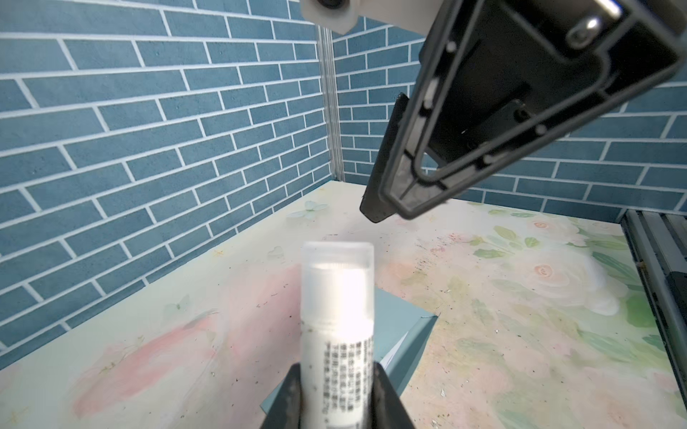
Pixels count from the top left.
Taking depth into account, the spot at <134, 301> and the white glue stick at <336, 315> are 53.1 cm apart.
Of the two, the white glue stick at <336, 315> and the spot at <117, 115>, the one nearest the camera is the white glue stick at <336, 315>.
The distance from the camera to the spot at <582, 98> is 7.1 cm.
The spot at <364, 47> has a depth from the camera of 64.8 cm.
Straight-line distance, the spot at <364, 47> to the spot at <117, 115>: 58.2 cm.
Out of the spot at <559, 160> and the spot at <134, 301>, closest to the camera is the spot at <134, 301>.
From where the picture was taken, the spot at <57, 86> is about 35.1 cm away.
